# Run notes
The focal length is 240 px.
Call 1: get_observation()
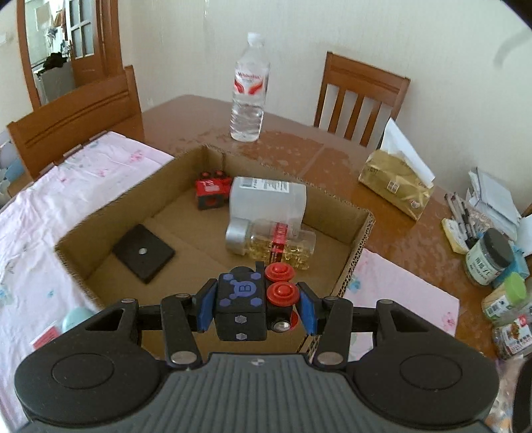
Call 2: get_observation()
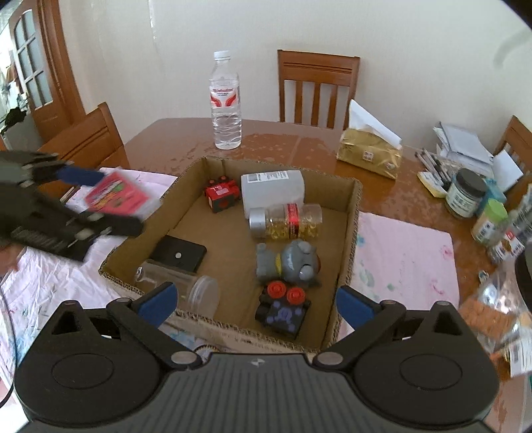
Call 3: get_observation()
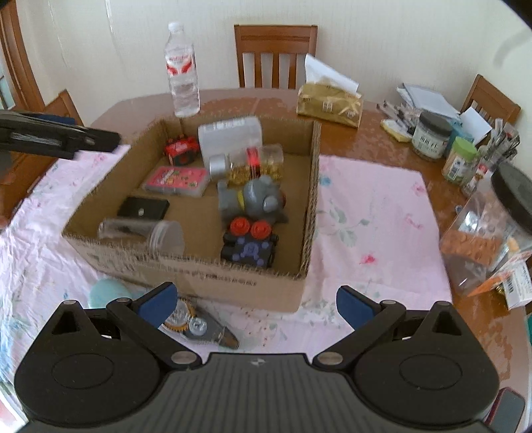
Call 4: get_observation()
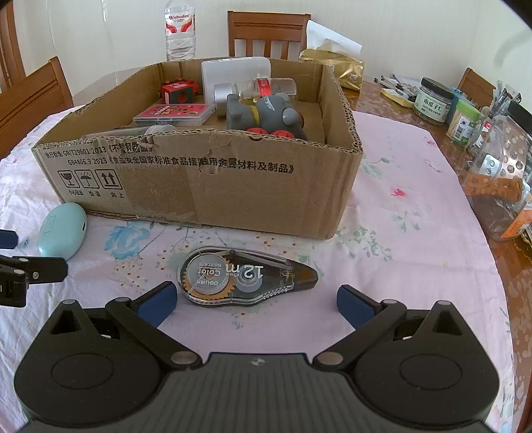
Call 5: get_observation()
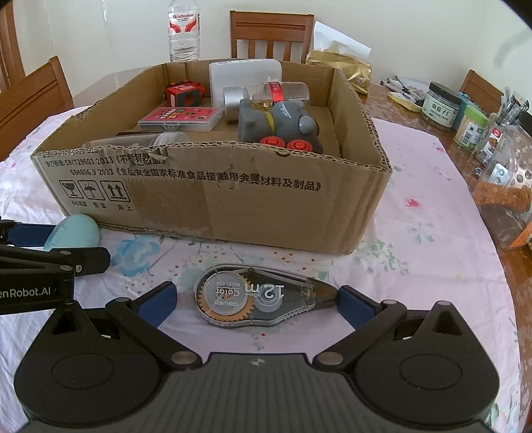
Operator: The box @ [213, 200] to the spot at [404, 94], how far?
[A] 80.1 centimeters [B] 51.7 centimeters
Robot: [B]
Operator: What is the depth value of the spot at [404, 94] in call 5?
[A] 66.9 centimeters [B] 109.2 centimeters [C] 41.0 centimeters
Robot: [C]
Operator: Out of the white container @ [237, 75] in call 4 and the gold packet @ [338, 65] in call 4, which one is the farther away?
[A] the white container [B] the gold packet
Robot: [B]
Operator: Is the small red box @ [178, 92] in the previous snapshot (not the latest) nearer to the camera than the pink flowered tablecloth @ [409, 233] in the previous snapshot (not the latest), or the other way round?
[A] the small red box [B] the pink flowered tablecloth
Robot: [B]
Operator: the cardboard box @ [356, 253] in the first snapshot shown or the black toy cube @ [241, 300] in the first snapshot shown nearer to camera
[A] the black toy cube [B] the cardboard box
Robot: [A]
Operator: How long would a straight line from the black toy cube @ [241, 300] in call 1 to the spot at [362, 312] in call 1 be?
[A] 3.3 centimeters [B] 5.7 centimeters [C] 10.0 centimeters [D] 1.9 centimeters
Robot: [B]
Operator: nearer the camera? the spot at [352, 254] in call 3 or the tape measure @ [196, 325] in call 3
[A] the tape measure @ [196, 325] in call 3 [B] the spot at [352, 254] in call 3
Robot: [A]
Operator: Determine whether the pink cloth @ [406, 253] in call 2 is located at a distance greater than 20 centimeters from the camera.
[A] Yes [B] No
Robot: [A]
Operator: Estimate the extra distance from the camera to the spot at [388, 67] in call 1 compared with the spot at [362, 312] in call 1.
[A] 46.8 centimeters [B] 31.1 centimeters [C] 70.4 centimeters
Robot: [C]
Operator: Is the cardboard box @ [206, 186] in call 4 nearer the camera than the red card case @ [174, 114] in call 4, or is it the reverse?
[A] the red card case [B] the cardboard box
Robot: [B]
